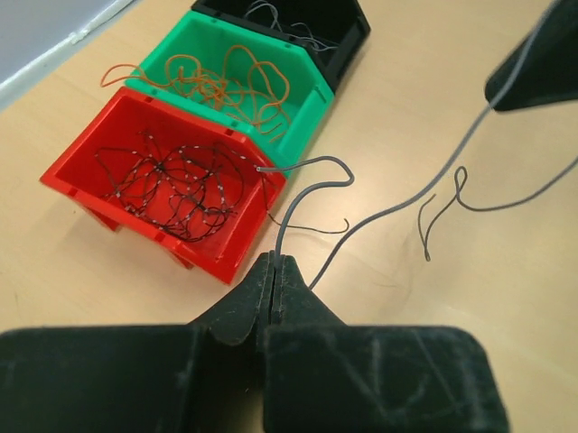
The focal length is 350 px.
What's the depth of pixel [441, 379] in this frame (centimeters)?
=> Relative to the camera, pixel [441, 379] sits at a depth of 3 centimeters.
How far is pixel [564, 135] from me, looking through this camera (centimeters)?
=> The depth of pixel [564, 135] is 41 centimeters.
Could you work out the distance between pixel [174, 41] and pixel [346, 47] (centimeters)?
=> Pixel [346, 47] lies at a distance from pixel [174, 41] of about 19 centimeters.
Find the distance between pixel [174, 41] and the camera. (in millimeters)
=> Along the camera's viewing axis, pixel [174, 41] is 369 millimeters out.
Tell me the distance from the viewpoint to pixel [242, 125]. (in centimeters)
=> The range from the camera to pixel [242, 125] is 33 centimeters.
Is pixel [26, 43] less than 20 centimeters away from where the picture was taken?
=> no
